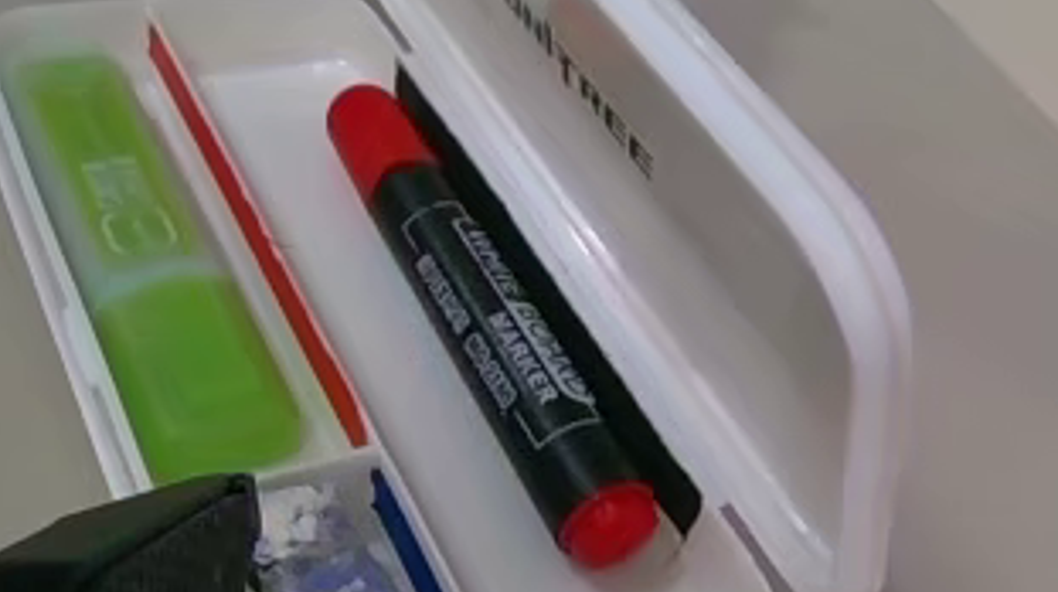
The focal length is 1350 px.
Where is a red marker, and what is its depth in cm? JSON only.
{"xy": [583, 484], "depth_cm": 21.8}
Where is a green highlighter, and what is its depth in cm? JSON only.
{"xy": [205, 399], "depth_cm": 21.8}
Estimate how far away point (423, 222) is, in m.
0.255
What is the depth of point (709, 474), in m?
0.225
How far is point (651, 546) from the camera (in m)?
0.231
